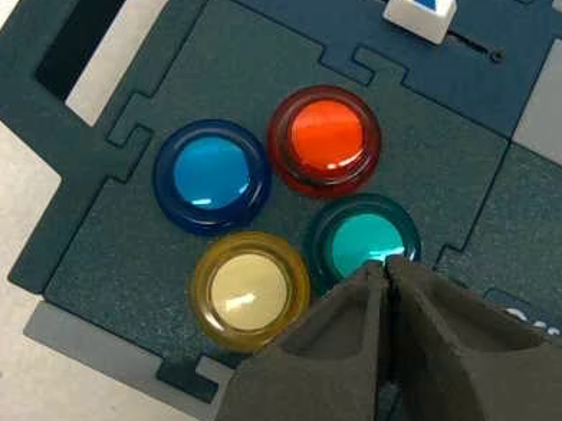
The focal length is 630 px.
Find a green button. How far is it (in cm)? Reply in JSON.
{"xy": [361, 242], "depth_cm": 16.7}
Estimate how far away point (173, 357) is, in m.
0.17
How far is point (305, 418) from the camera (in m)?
0.07
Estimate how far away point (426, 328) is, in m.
0.10
